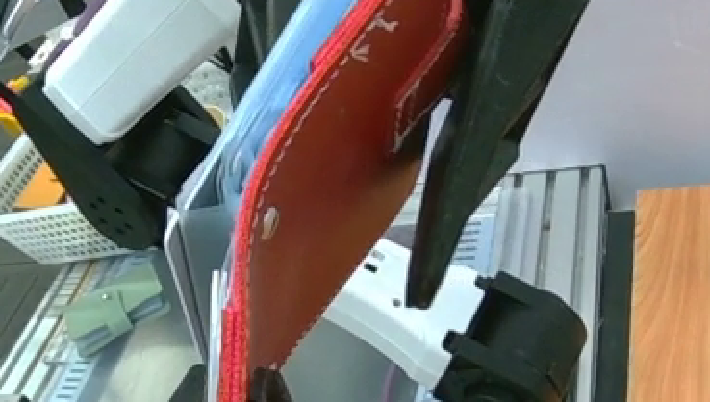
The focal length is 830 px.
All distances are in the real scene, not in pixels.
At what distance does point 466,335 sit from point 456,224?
11.94 inches

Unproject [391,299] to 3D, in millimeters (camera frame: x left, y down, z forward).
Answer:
(-20, 58, 488)

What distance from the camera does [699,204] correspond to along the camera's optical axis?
0.71m

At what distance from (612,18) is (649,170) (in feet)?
0.51

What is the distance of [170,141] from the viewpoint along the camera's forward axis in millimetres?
513

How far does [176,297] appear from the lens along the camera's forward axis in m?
0.81

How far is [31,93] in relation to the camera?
0.47 meters

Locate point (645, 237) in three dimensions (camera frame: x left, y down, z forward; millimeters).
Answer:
(-234, 32, 700)

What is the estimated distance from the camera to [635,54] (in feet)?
2.31

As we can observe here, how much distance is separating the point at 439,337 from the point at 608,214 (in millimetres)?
330

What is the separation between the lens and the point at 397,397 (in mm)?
644

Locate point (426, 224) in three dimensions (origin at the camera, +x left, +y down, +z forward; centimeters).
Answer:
(-1.5, 0.6, 18.9)

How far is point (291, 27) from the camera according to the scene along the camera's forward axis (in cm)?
15.2

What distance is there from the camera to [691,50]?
0.69 m

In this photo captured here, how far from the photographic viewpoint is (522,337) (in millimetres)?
480
